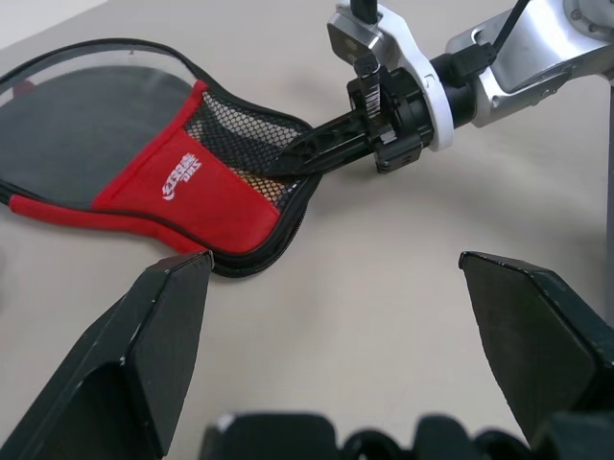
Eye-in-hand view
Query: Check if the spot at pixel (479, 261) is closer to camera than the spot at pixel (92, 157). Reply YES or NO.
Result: YES
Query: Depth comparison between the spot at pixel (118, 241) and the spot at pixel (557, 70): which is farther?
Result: The spot at pixel (118, 241)
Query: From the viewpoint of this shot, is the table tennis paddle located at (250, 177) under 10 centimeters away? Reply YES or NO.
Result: NO
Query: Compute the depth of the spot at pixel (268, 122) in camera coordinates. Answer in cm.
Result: 29.0 centimeters
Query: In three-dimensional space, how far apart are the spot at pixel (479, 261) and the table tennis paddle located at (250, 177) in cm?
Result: 19.4 centimeters
